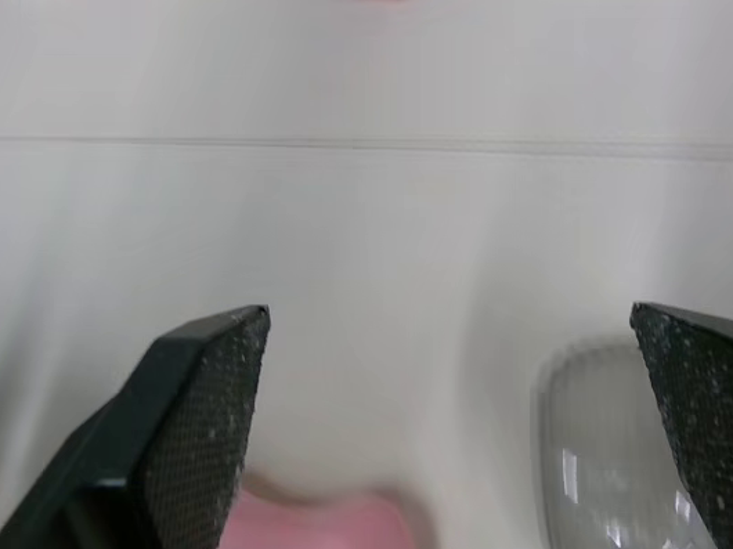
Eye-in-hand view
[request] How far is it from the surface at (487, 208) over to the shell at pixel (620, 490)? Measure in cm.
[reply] 9 centimeters.
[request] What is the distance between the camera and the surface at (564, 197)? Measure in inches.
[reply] 6 inches.
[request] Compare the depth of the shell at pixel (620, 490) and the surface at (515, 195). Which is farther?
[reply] The surface at (515, 195).
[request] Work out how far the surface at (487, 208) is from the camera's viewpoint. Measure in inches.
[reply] 7 inches.
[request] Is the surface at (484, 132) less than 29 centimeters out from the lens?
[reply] Yes.
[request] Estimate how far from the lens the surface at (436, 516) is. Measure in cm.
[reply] 14 centimeters.
